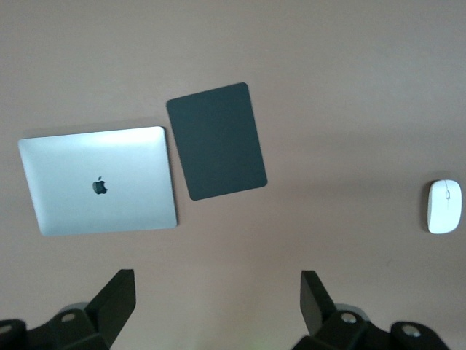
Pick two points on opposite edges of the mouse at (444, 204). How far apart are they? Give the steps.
Physical size ≈ 11.0 cm
Opposite edges: (444, 179), (444, 232)
Apparent size = 232 − 179 = 53 px
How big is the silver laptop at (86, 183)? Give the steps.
Physical size ≈ 30.6 cm
Opposite edges: (29, 189), (170, 176)
Apparent size = √((170 − 29)² + (189 − 176)²) = 142 px
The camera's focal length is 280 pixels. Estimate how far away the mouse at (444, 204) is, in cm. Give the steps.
Depth = focal length × physical size / apparent size = 280 × 11.0 / 53 = 58.1 cm
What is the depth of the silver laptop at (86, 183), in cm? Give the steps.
Depth = focal length × physical size / apparent size = 280 × 30.6 / 142 = 60.3 cm
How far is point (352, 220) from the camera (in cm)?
58.7
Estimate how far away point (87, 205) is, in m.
0.59
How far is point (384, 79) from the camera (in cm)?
52.6
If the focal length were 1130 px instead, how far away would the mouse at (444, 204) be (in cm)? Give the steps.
Depth = focal length × physical size / apparent size = 1130 × 11.0 / 53 = 234.5 cm
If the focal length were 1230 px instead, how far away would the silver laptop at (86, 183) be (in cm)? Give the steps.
Depth = focal length × physical size / apparent size = 1230 × 30.6 / 142 = 265.1 cm
